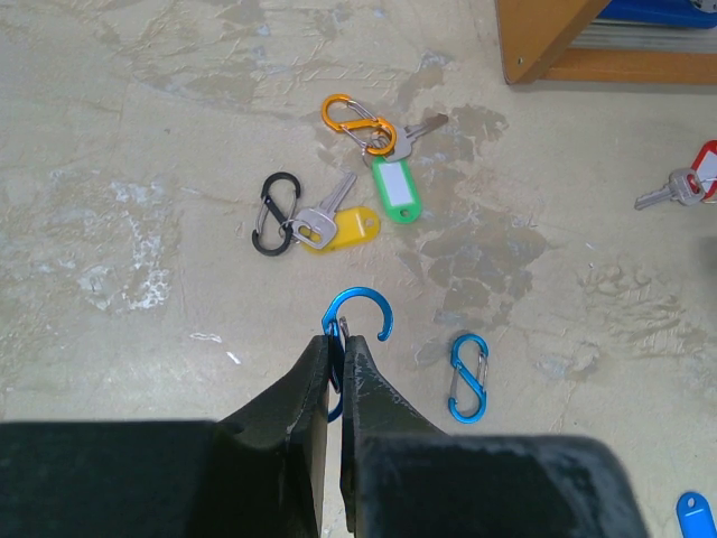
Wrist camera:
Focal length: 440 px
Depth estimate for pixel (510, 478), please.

0.03 m

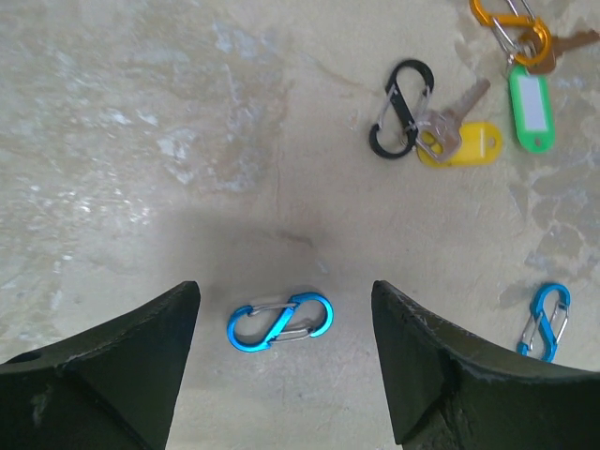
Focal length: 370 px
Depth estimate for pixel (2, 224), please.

0.15 m

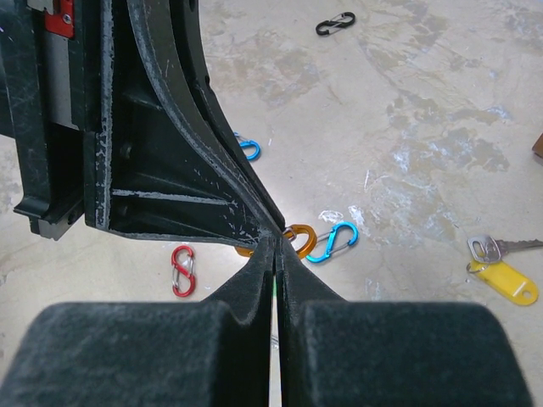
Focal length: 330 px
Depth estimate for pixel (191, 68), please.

0.13 m

